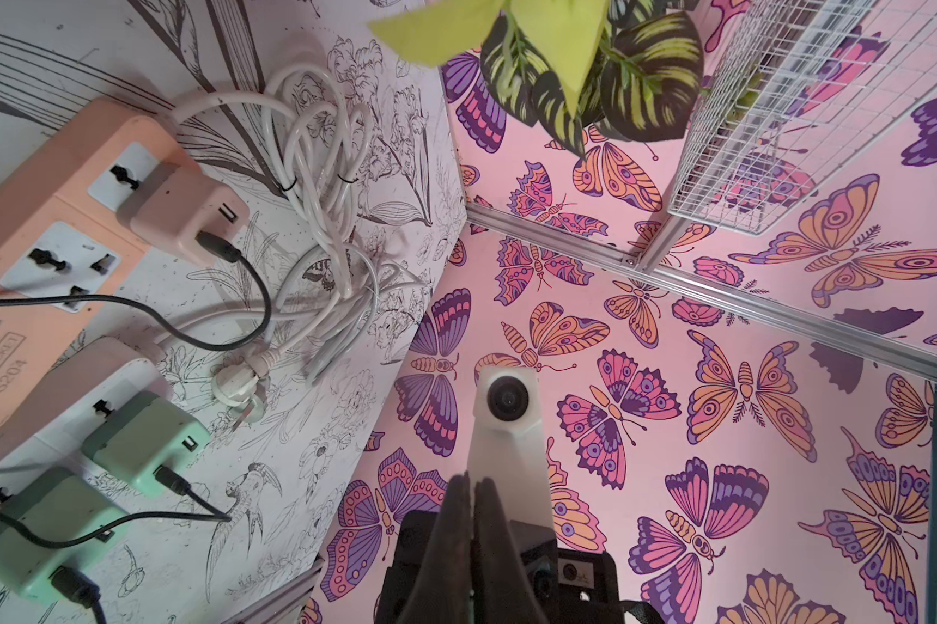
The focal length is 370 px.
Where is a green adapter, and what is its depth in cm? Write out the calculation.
Position in the image: (151, 434)
Opposite edges: (109, 415), (184, 468)
Size in pixels = sqrt((184 - 109)**2 + (468 - 415)**2) = 92 px
Real size ~ 5.4 cm
Depth = focal length * real size / size in pixels = 370 * 5.4 / 92 = 21.7 cm
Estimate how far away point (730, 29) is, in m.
0.378
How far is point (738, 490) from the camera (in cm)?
64.7
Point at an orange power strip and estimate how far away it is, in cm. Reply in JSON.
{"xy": [42, 223], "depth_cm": 16.7}
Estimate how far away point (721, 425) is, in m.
0.683
